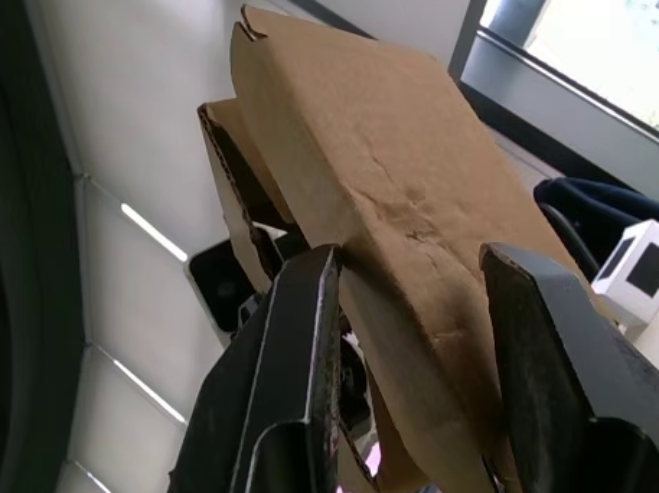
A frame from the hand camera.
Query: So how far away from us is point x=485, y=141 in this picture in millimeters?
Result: approx. 153 mm
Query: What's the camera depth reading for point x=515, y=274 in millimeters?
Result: approx. 78 mm
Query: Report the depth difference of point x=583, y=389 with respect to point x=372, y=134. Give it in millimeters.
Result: approx. -56 mm
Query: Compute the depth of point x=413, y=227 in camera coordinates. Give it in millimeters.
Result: approx. 105 mm
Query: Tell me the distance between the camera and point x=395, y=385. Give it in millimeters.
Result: approx. 105 mm
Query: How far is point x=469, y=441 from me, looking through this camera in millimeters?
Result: approx. 86 mm
